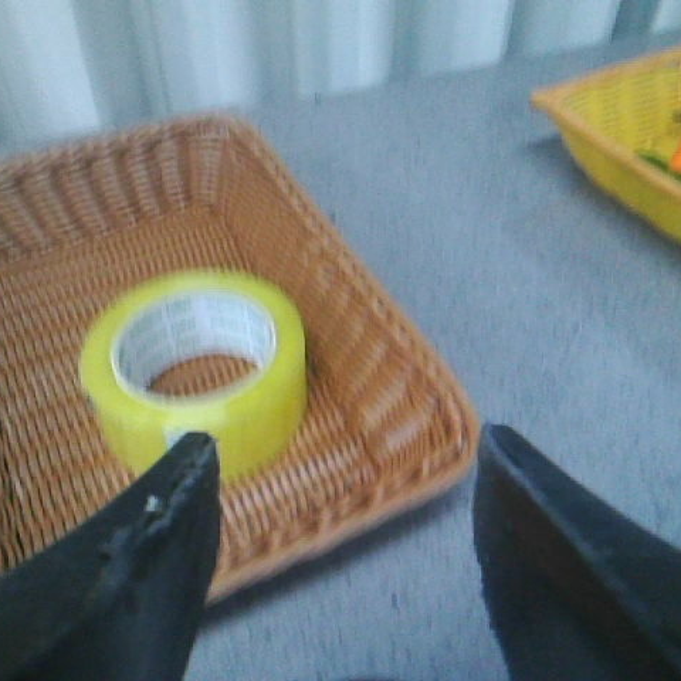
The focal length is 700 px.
Query: Which way should I slide the crop box to centre the tape, left or right?
[A] left
[B] right
Result: A
Query: Moving sideways at a steady speed, the brown basket @ (13, 251) would exit the picture slowest by heading which way, left or right?
[A] left
[B] right
Result: B
